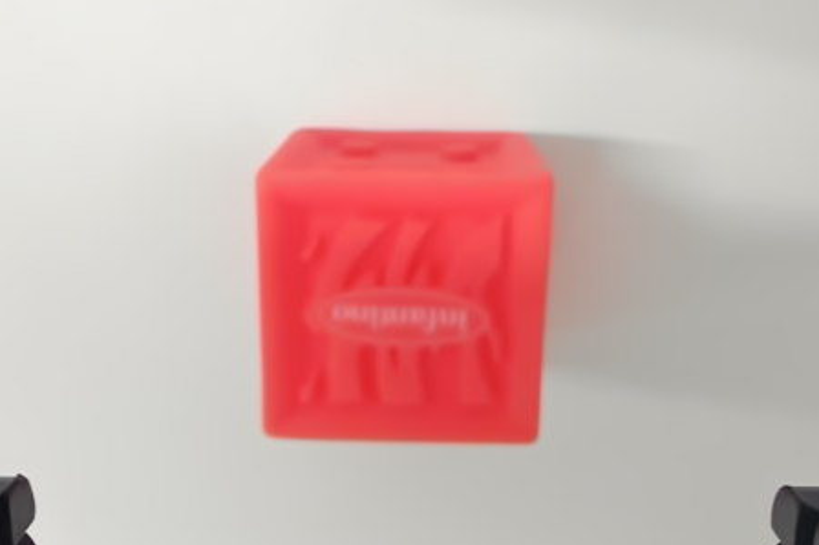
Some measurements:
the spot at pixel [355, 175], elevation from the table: 5cm.
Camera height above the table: 22cm.
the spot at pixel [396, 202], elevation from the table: 5cm.
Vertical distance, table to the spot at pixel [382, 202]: 5cm.
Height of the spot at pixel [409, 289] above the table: 5cm.
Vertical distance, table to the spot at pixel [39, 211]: 0cm.
